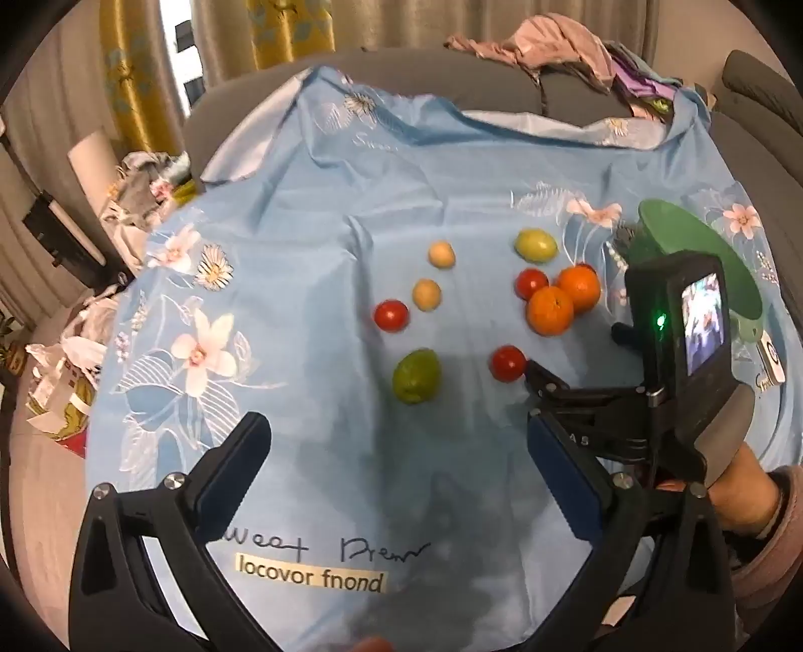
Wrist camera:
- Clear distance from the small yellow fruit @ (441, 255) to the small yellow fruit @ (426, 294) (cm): 3.2
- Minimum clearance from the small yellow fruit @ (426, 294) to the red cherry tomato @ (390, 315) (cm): 1.5
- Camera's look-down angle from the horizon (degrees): 52
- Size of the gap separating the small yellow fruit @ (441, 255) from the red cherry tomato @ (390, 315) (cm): 6.3
